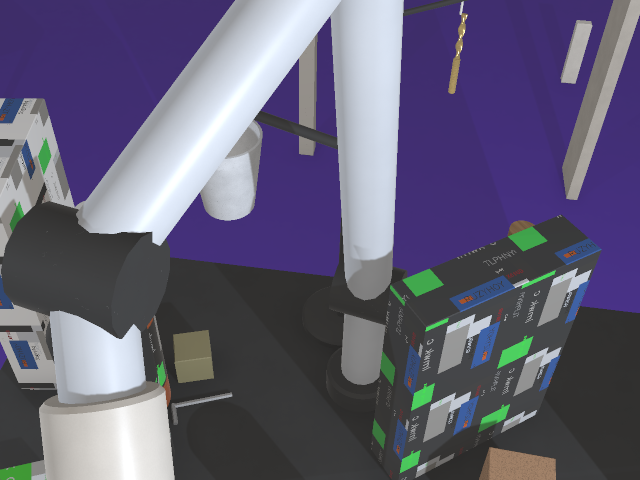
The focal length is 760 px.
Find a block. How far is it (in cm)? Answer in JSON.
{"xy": [193, 356], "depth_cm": 89.5}
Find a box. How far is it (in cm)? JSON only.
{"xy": [476, 344], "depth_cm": 70.0}
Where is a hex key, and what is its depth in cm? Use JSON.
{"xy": [195, 402], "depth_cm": 89.5}
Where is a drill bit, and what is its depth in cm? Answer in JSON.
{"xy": [457, 58], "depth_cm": 68.5}
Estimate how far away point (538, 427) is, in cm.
88.3
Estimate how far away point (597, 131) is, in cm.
236.6
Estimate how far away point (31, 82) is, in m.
3.027
